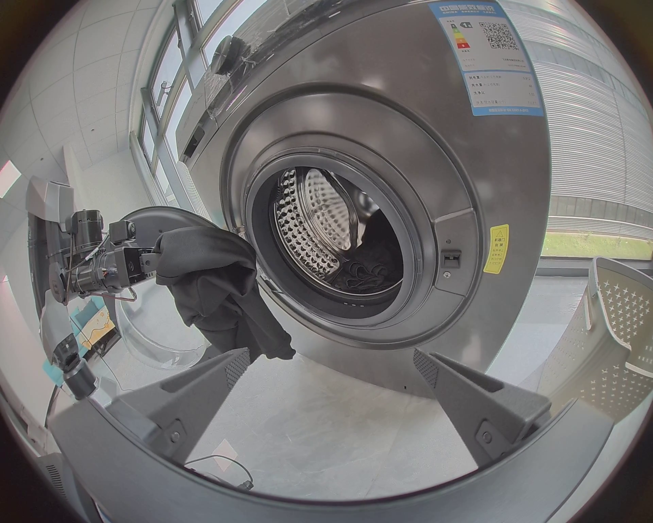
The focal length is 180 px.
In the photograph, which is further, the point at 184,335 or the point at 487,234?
the point at 184,335

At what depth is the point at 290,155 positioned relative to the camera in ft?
0.632

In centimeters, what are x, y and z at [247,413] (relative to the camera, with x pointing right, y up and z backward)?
(-28.3, -54.0, -47.0)

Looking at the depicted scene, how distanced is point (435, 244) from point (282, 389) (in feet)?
2.161

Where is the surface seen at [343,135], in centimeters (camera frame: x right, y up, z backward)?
(1.6, 12.4, -15.2)

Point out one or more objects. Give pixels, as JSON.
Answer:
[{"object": "basket", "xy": [612, 341]}]

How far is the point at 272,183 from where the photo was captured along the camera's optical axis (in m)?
0.270

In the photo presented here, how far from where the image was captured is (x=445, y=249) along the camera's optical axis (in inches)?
6.52

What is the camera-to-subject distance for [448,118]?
9.7 cm

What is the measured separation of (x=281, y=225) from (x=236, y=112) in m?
0.246

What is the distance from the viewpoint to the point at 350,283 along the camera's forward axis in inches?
16.02

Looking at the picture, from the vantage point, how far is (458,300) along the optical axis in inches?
7.20

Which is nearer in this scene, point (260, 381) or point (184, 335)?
point (184, 335)

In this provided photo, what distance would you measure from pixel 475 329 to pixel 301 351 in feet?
1.847

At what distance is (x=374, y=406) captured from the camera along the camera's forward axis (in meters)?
0.407

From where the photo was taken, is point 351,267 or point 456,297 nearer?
point 456,297

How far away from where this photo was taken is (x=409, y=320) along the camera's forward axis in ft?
0.817

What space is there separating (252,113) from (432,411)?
2.344 ft
